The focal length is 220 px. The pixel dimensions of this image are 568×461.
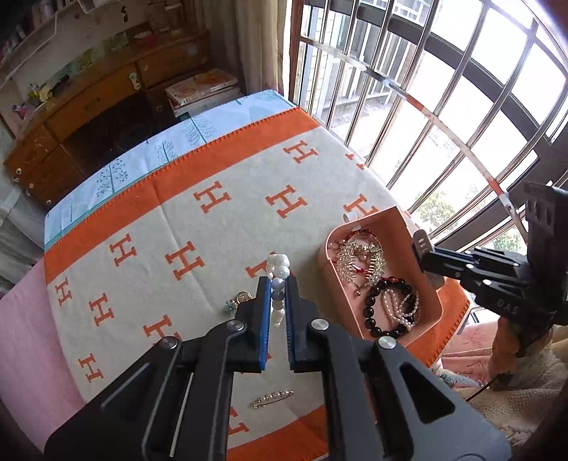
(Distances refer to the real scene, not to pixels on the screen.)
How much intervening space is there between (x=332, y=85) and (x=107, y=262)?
96.6 cm

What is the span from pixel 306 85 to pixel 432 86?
589mm

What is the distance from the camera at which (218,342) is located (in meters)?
0.07

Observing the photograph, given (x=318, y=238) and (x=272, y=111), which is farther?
(x=272, y=111)

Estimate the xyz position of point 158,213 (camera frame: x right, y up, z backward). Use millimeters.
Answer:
(-194, 14, -316)

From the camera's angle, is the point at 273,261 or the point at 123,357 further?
the point at 123,357

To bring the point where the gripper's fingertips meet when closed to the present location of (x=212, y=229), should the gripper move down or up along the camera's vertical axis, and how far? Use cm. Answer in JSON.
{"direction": "up", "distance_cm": 2.4}

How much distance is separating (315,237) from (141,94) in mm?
997

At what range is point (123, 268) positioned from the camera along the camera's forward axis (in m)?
0.27

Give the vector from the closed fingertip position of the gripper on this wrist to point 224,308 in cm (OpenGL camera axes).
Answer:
(-6.9, -7.6, -13.0)

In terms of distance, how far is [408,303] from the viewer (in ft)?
0.85

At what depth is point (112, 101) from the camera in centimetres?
63.8

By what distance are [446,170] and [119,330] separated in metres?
0.81

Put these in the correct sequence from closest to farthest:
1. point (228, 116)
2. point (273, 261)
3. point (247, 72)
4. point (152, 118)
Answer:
point (273, 261) → point (228, 116) → point (247, 72) → point (152, 118)

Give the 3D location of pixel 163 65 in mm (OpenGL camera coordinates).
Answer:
(-506, 690, -668)

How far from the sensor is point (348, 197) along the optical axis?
0.34 m

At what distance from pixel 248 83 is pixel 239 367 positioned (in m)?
0.82

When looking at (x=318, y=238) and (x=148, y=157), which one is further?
(x=148, y=157)

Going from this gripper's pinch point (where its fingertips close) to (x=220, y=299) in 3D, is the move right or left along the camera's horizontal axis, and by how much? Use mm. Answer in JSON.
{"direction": "left", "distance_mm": 75}

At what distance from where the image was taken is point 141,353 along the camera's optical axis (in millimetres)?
220

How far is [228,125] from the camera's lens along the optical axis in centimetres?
41.5

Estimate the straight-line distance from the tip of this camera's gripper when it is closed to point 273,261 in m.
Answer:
0.01

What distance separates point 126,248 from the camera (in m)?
0.29

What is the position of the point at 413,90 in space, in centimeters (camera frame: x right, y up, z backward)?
(37.3, 36.5, -43.3)

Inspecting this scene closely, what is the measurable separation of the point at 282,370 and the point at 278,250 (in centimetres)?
16.4

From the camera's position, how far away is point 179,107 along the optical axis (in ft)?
2.08

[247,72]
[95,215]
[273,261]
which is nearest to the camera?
[273,261]
